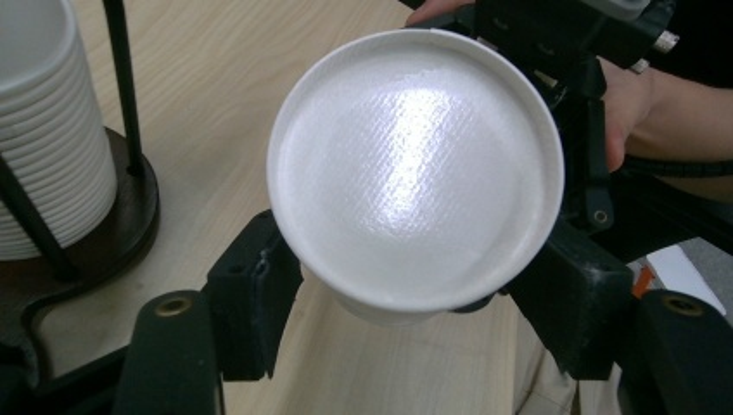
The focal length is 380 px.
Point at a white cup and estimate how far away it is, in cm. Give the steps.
Location: (415, 154)
Opposite edges: (314, 271), (515, 70)
Apparent size = sqrt((515 - 314)^2 + (271 - 70)^2) = 284 px
True size ≈ 5.4 cm
Distance from the camera = focal length * true size / apparent size = 380 * 5.4 / 284 = 7.2 cm
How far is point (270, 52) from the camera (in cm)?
32.4
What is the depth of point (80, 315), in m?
0.178
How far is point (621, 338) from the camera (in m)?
0.071
